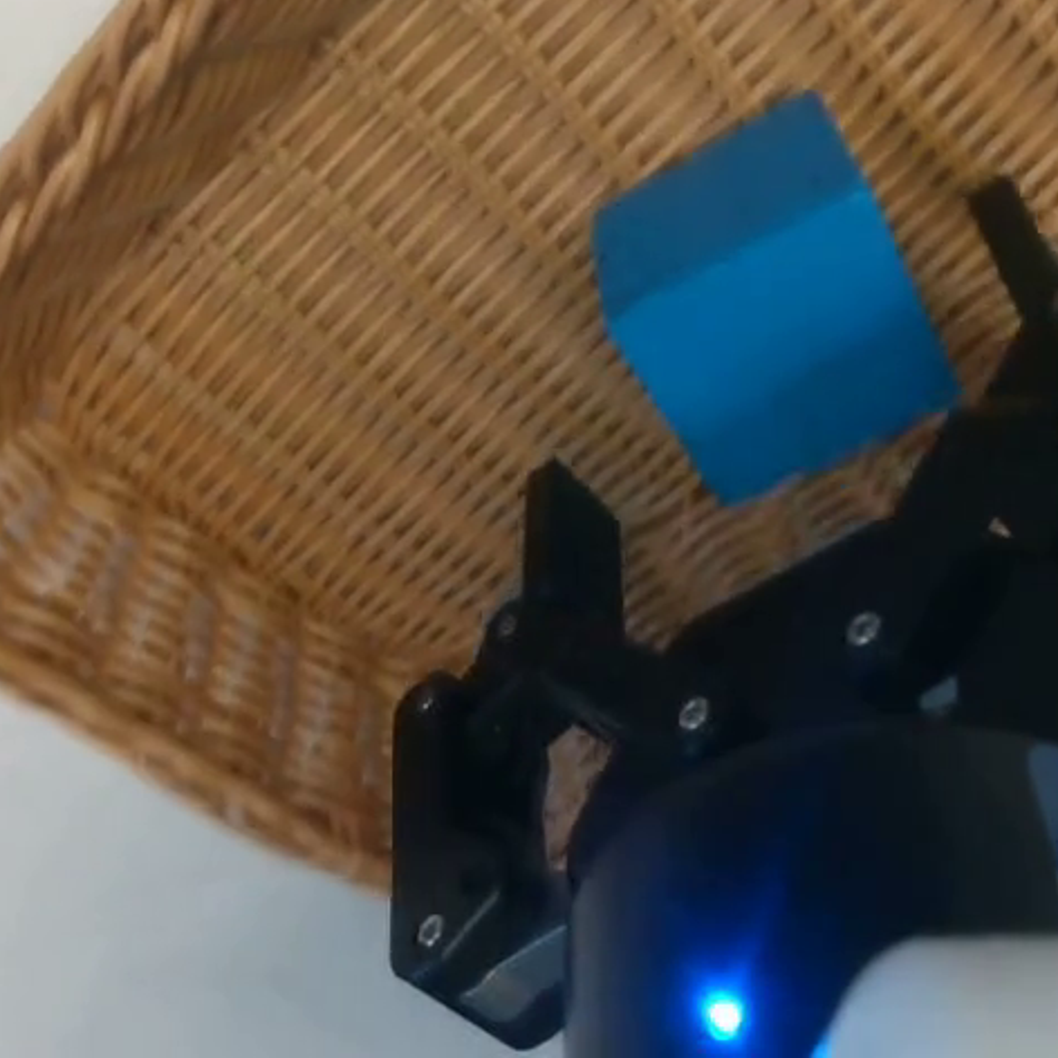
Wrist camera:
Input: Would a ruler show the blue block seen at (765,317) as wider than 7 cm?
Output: no
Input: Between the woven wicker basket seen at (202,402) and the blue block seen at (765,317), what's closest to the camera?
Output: blue block
